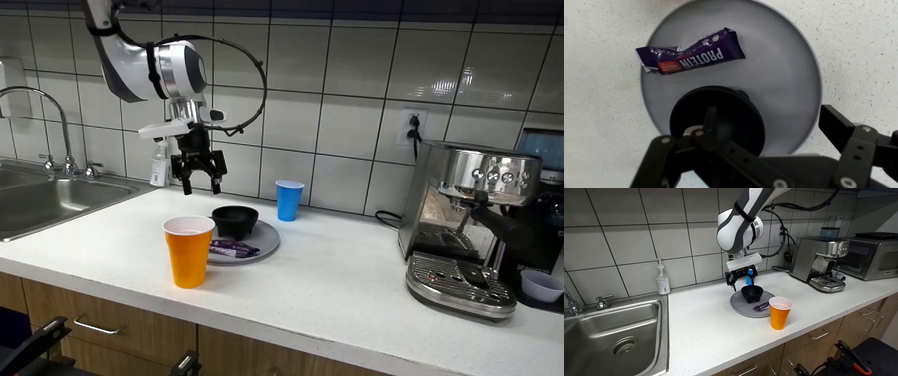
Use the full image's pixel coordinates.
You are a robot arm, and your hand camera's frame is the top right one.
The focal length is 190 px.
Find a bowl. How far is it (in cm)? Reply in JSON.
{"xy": [737, 118], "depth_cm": 22.9}
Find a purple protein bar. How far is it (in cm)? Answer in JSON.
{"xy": [699, 56], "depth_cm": 24.7}
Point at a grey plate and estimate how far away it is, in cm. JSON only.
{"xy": [785, 65], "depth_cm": 25.6}
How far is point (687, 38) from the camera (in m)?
0.272
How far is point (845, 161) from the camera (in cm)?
8.0
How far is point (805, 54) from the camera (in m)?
0.242
